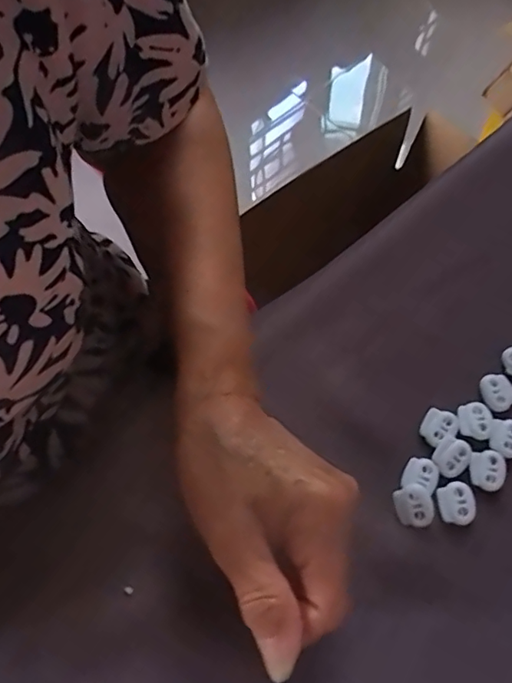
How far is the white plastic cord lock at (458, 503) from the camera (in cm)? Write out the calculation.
Opposite edges: (456, 480), (456, 525)
Physical size: about 2.4 cm
Size in pixels = 525 - 480 = 45 px
Focal length: about 540 px
Distance from the camera = focal length * physical size / size in pixels = 540 * 2.4 / 45 = 28.8 cm
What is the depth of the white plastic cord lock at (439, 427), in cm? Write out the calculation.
Opposite edges: (435, 407), (435, 448)
Physical size: about 2.3 cm
Size in pixels = 448 - 407 = 41 px
Distance from the camera = focal length * physical size / size in pixels = 540 * 2.3 / 41 = 30.3 cm
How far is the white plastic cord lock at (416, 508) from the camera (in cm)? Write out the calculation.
Opposite edges: (413, 483), (413, 527)
Physical size: about 2.3 cm
Size in pixels = 527 - 483 = 44 px
Distance from the camera = focal length * physical size / size in pixels = 540 * 2.3 / 44 = 28.2 cm
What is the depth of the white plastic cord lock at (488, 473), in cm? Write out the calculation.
Opposite edges: (488, 449), (488, 492)
Physical size: about 2.4 cm
Size in pixels = 492 - 449 = 43 px
Distance from the camera = focal length * physical size / size in pixels = 540 * 2.4 / 43 = 30.1 cm
